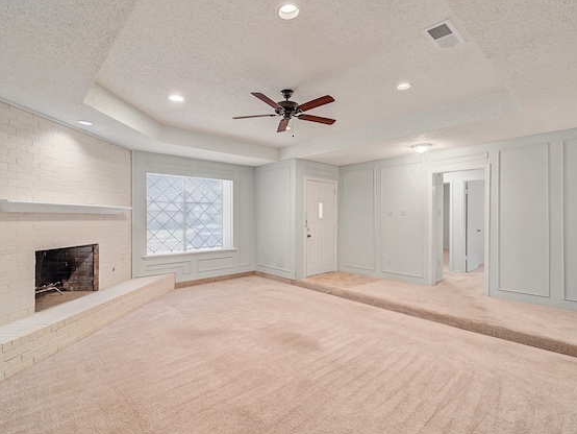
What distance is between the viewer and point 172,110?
13.6ft

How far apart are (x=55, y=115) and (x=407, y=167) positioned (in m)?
5.42

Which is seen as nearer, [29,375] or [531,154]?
[29,375]

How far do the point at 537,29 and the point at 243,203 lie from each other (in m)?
5.73

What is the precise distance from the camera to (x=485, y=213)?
4.66 metres

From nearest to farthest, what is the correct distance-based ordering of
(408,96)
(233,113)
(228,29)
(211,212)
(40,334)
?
(228,29) → (40,334) → (408,96) → (233,113) → (211,212)

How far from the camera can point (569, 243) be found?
3.88 meters

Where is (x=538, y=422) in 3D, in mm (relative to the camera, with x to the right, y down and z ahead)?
(1669, 1363, 1922)

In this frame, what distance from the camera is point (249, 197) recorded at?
701 cm

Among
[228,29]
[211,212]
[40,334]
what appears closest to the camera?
[228,29]

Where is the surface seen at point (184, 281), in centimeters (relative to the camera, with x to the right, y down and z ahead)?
(-203, 126, 597)

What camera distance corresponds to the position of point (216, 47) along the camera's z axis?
2.59 m

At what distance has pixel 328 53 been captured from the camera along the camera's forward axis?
265cm

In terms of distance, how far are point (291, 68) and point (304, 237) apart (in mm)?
3771

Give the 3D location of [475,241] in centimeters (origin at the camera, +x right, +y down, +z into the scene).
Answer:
(448, 59, 701)

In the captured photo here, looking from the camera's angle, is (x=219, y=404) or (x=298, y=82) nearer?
(x=219, y=404)

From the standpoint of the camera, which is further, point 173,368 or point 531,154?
point 531,154

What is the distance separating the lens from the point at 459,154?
16.3ft

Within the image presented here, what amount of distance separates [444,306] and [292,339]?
2262mm

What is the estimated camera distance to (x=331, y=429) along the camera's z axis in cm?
191

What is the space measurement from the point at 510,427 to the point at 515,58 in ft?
8.52

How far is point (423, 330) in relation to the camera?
3.55 metres

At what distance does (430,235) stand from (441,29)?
3.83m
